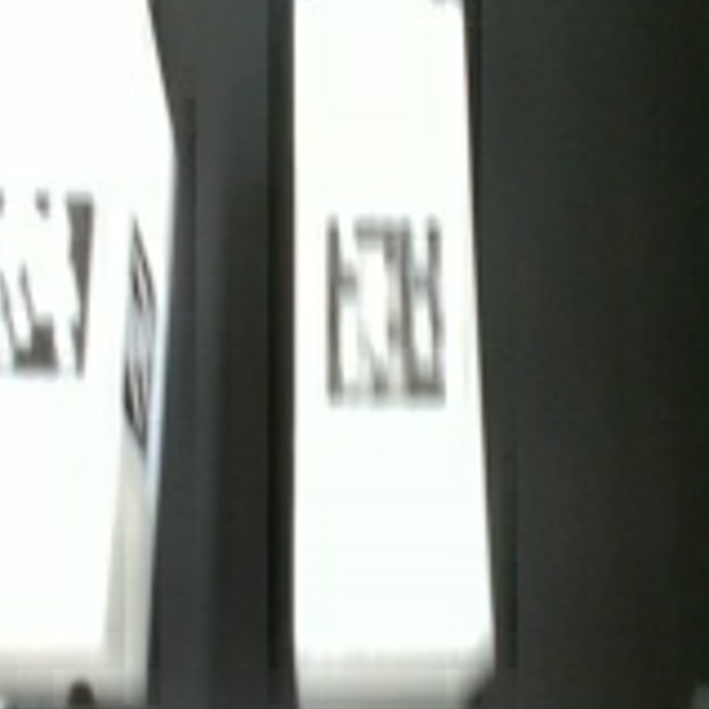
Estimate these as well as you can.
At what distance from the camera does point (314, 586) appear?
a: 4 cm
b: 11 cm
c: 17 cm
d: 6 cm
b
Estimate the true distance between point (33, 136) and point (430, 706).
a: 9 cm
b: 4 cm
a
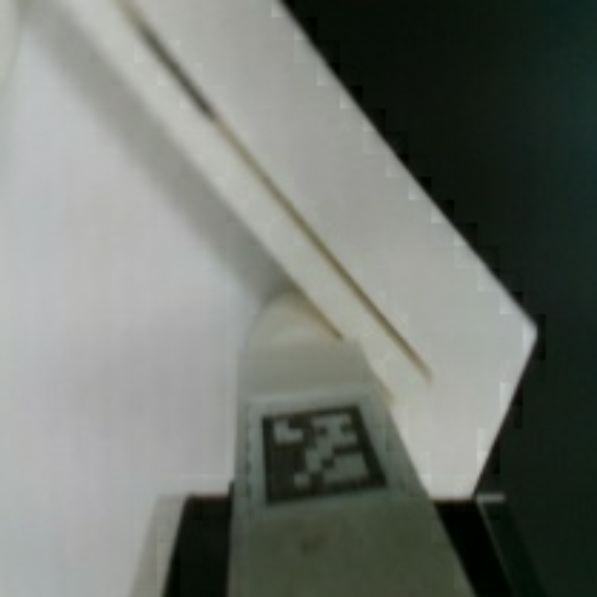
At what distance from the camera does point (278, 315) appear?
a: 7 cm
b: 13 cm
b
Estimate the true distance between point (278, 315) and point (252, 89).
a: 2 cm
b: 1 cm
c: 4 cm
c
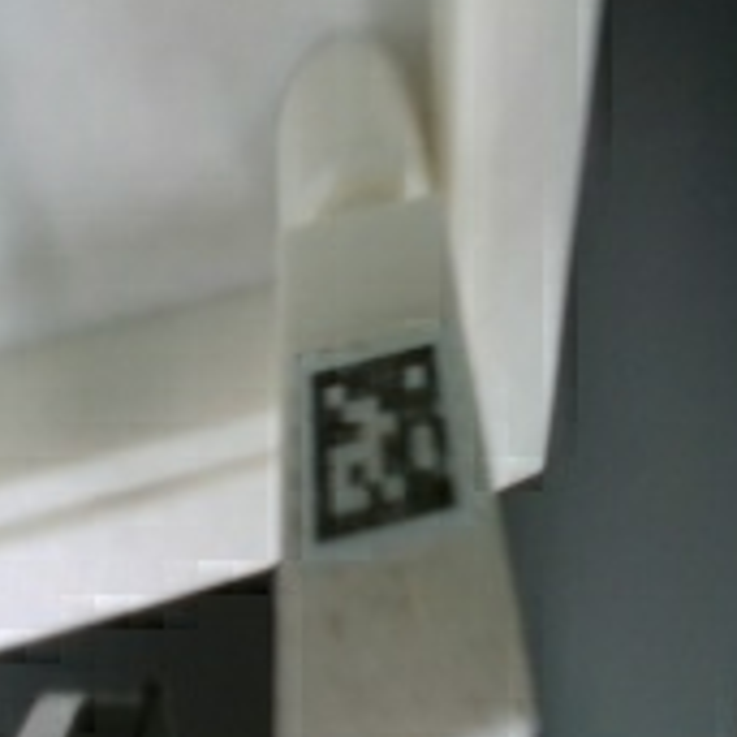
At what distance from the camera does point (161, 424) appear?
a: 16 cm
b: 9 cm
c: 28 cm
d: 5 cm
a
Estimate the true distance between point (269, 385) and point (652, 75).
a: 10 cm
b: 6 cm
a
